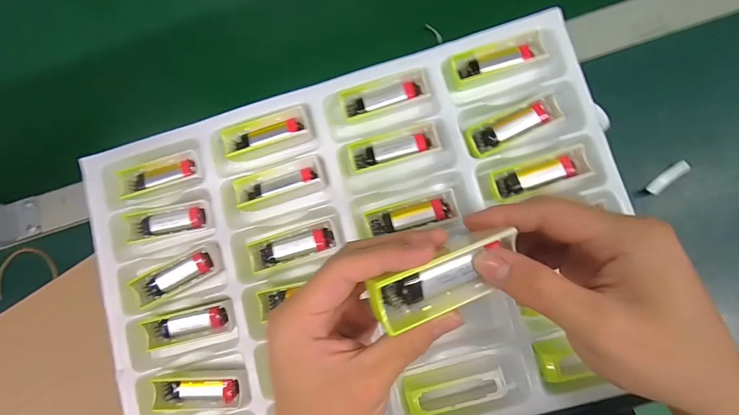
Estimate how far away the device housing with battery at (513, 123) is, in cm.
31.4
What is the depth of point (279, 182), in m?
0.315
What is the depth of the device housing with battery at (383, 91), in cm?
32.9
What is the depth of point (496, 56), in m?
0.315
